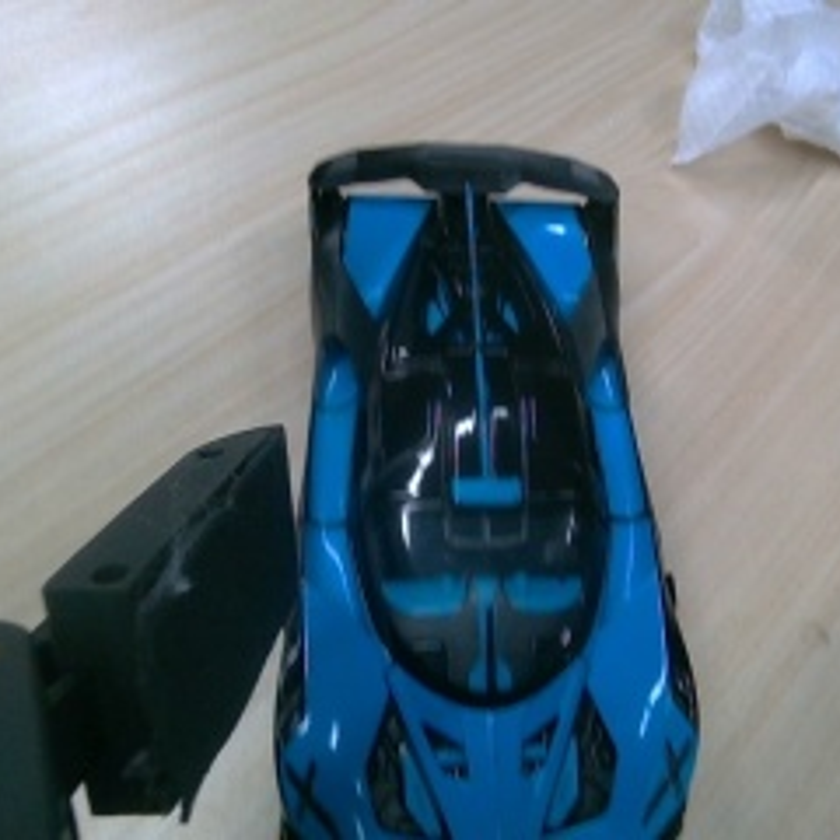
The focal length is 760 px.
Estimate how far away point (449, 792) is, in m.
0.112
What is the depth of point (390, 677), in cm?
11.8
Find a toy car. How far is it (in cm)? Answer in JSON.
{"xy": [491, 719], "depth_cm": 11.7}
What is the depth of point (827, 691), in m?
0.150
